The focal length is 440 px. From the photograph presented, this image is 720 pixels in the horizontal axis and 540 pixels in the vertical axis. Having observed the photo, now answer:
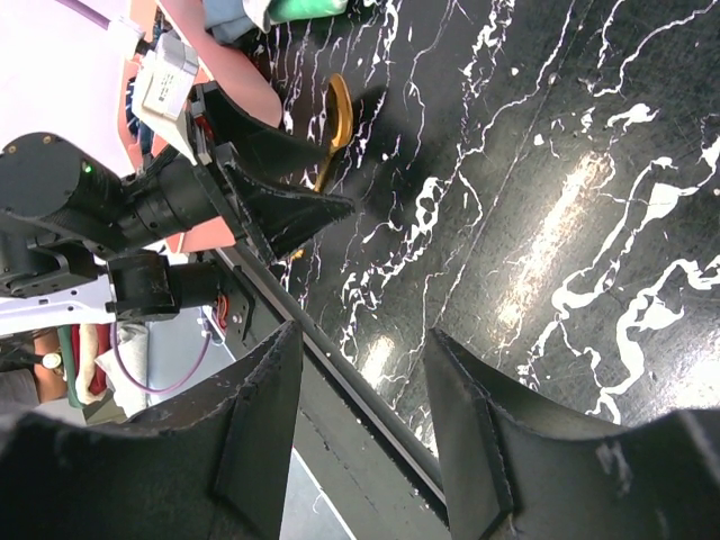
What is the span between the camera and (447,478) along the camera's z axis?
0.345 feet

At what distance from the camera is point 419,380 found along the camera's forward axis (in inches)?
14.69

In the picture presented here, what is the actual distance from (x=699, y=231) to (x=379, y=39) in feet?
0.907

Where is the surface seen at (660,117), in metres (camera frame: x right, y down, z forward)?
(0.154, -0.082, 0.226)

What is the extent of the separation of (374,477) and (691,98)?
38.4 centimetres

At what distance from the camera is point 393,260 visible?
38.1cm

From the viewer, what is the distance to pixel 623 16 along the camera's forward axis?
0.234m

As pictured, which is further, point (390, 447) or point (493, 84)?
point (390, 447)

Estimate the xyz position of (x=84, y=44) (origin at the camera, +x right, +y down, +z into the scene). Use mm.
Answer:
(-405, -334, 630)

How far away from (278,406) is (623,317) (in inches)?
8.69

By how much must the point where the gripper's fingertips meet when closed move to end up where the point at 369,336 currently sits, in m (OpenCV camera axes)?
(0.007, 0.039, 0.266)

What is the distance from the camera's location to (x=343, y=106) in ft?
1.297

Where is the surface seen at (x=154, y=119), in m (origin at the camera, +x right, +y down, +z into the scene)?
(-0.137, -0.101, 0.285)

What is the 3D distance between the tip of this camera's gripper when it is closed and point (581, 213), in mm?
181

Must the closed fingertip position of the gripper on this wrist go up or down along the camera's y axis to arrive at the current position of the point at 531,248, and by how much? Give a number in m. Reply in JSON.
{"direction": "up", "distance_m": 0.037}

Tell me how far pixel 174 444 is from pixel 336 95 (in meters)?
0.389

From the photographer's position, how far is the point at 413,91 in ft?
1.133

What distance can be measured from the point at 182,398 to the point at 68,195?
0.243 meters

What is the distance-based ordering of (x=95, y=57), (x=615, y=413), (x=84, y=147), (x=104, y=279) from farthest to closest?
(x=84, y=147)
(x=95, y=57)
(x=104, y=279)
(x=615, y=413)

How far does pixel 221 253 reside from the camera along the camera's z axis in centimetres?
63.1

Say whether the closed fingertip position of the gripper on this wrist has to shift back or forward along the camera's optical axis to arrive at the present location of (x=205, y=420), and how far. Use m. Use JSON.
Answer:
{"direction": "back", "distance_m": 0.080}

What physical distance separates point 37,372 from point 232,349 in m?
1.126

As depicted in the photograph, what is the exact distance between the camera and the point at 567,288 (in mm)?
271

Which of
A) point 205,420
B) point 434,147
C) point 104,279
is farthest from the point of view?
point 104,279

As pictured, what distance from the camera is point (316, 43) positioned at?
16.83 inches

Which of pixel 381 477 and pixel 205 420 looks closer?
pixel 205 420
